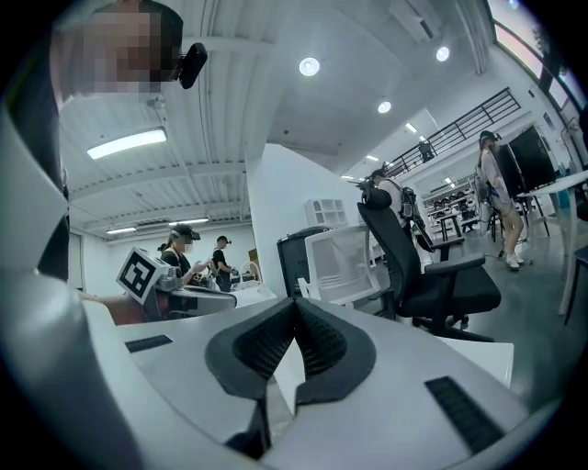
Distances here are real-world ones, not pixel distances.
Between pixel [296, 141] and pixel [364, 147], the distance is 320 centimeters.
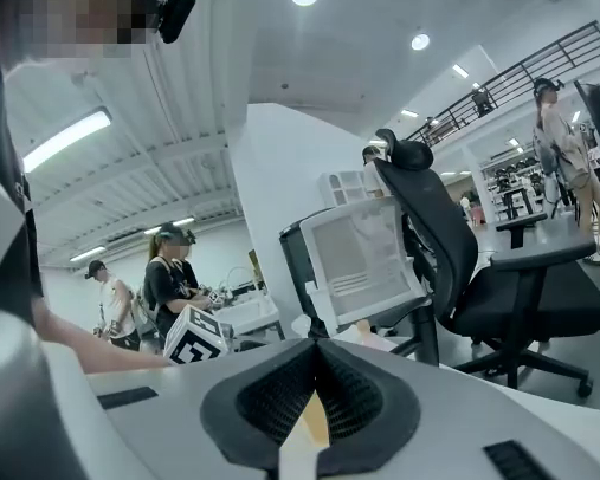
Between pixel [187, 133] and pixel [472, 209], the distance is 677 centimeters.
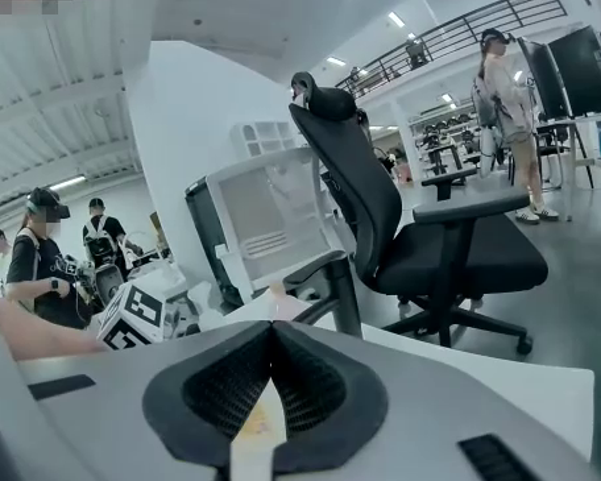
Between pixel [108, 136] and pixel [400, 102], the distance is 666 centimeters.
